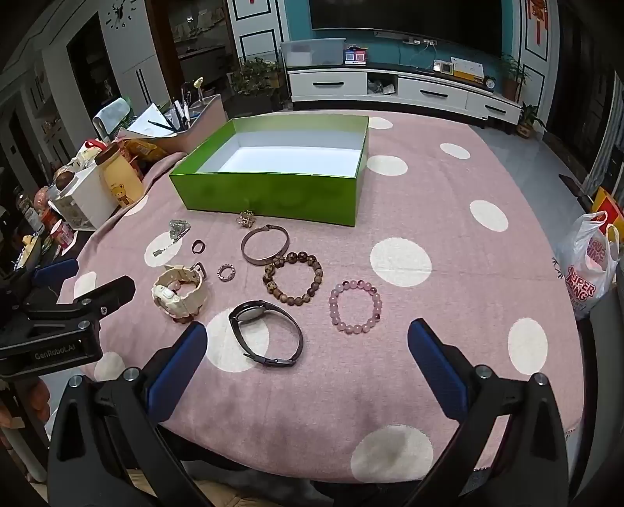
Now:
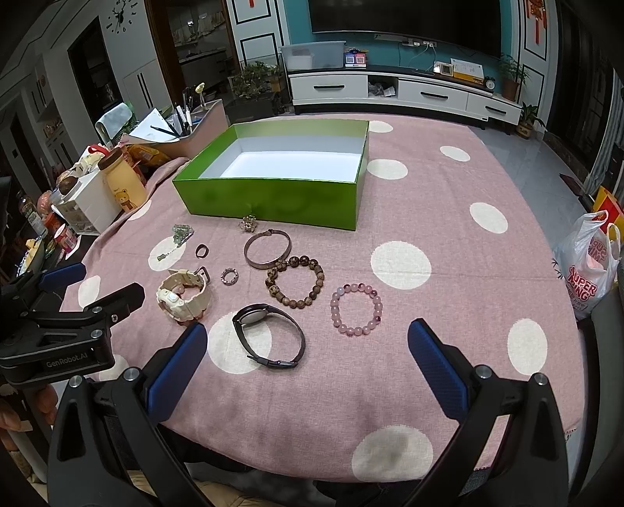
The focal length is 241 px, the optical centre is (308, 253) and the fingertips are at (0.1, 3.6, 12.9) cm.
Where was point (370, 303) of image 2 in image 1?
[369, 300]
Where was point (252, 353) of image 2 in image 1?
[249, 351]
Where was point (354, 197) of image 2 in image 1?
[354, 192]
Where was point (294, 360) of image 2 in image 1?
[292, 359]
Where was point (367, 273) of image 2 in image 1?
[367, 270]
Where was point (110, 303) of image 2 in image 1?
[100, 295]
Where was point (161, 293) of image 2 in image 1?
[156, 289]
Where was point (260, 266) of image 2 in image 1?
[258, 262]
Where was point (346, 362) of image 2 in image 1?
[345, 361]
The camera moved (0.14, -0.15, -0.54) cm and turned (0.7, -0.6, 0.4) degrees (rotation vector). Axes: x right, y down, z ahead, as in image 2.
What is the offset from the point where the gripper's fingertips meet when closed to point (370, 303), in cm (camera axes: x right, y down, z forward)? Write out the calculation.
In image 1: (369, 300)
Lens distortion: small
With the camera's turn undone = (369, 300) rotated by (-0.7, 0.6, -0.4) degrees = (372, 303)
Parallax in x = 372 - 370 = 2 px, too small to triangulate
Depth ~ 24.0 cm
Right of the camera ~ 6.4 cm
Down from the camera ~ 5.2 cm
Offset = (right, down, depth) - fingertips = (6.4, 5.2, 24.0) - (0.1, 3.6, 12.9) = (6.3, 1.6, 11.1) cm
If I closed now, would that point be between the fingertips? no
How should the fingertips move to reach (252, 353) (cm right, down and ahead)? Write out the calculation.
In image 1: (249, 351)
Lens distortion: small
With the camera's turn undone = (249, 351) rotated by (-0.7, 0.6, -0.4) degrees = (252, 355)
Parallax in y = 355 - 353 = 2 px, too small to triangulate
Depth ~ 20.7 cm
Right of the camera ~ -5.2 cm
Down from the camera ~ 9.4 cm
Offset = (right, down, depth) - fingertips = (-5.2, 9.4, 20.7) - (0.1, 3.6, 12.9) = (-5.3, 5.8, 7.8) cm
If I closed now, would that point be between the fingertips? no
